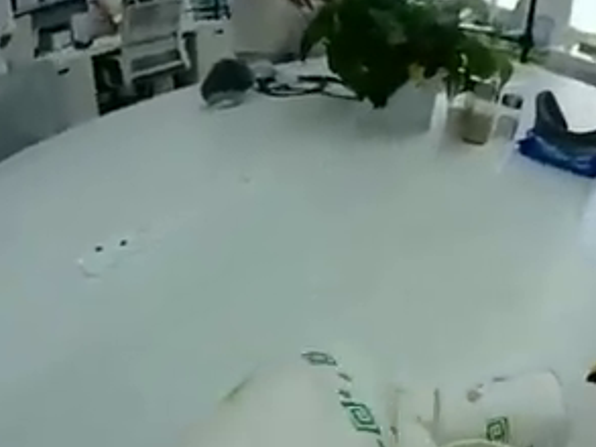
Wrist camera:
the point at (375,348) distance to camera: 35.0 cm
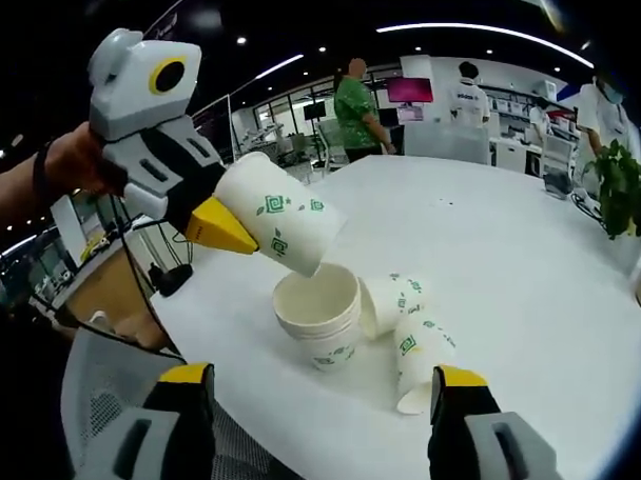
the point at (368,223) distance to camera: 47.6 cm
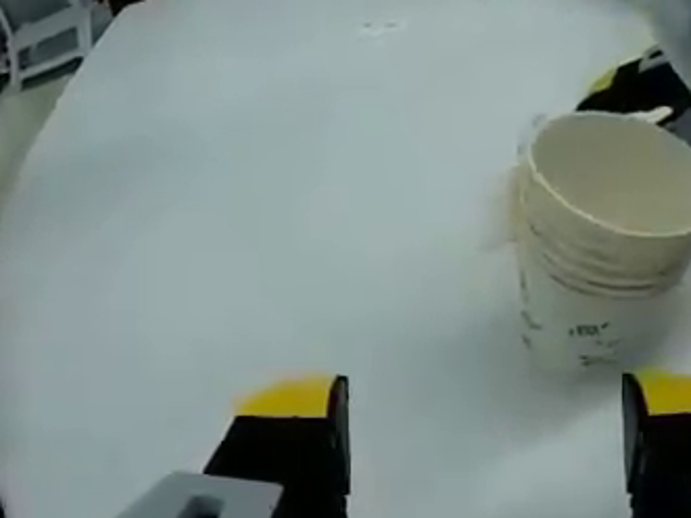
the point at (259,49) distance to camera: 53.6 cm
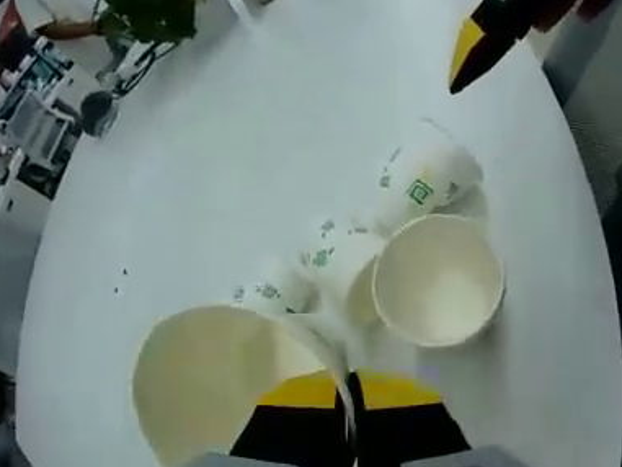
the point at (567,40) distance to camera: 23.2 cm
